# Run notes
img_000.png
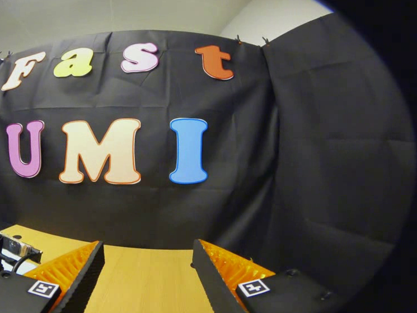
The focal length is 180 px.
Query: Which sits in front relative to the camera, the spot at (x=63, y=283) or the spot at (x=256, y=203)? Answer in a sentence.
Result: Between the spot at (x=63, y=283) and the spot at (x=256, y=203), the one closer to the camera is the spot at (x=63, y=283).
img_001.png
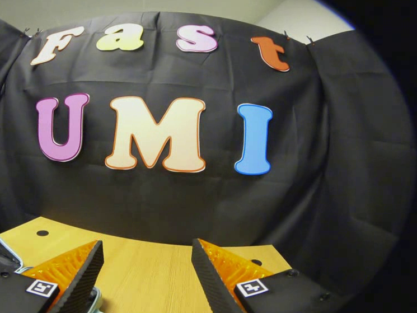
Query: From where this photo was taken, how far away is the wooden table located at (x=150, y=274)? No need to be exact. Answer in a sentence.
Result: The camera is separated from the wooden table located at (x=150, y=274) by 407 mm.
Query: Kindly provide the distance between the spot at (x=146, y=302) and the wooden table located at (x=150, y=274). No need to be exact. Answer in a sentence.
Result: The direct distance between the spot at (x=146, y=302) and the wooden table located at (x=150, y=274) works out to 128 mm.
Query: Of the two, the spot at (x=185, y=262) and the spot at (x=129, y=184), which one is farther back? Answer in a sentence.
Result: In this photo, of the spot at (x=185, y=262) and the spot at (x=129, y=184), the more distant one is the spot at (x=129, y=184).
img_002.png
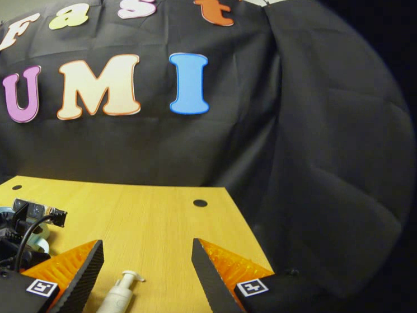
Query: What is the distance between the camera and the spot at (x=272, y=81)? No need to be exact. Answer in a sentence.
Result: From the look of it, the spot at (x=272, y=81) is 777 mm from the camera.
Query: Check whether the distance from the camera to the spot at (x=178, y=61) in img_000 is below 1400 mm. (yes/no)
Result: yes
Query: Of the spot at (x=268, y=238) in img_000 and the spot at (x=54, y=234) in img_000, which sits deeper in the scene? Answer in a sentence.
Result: Out of the spot at (x=268, y=238) in img_000 and the spot at (x=54, y=234) in img_000, the one further from the camera is the spot at (x=268, y=238) in img_000.
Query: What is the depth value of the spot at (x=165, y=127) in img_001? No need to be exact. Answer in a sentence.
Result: Seen from the camera, the spot at (x=165, y=127) in img_001 lies at a depth of 637 mm.
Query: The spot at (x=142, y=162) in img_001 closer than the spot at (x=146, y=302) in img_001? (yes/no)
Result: no
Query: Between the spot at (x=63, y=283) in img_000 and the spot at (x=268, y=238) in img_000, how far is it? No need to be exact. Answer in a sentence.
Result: The distance from the spot at (x=268, y=238) in img_000 to the spot at (x=63, y=283) in img_000 is 983 mm.
